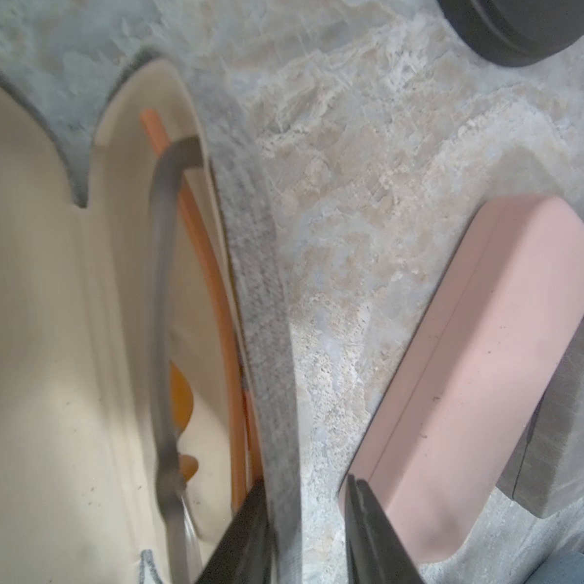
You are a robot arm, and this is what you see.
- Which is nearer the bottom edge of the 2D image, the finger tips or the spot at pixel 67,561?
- The spot at pixel 67,561.
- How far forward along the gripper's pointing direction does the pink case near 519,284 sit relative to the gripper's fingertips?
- 5.2 cm.
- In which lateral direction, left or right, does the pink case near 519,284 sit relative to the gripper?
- Right.
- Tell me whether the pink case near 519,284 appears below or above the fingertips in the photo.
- Above.
